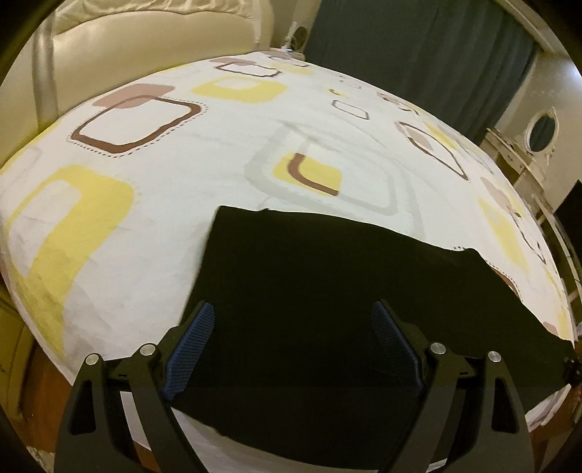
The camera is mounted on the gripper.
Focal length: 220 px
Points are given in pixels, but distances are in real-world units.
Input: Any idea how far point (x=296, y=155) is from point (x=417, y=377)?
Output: 11.1 in.
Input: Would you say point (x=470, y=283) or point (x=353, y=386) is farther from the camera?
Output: Point (x=470, y=283).
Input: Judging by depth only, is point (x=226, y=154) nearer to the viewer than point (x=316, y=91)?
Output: Yep.
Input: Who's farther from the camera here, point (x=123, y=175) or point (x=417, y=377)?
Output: Point (x=123, y=175).
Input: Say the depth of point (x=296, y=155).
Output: 11.3 in.
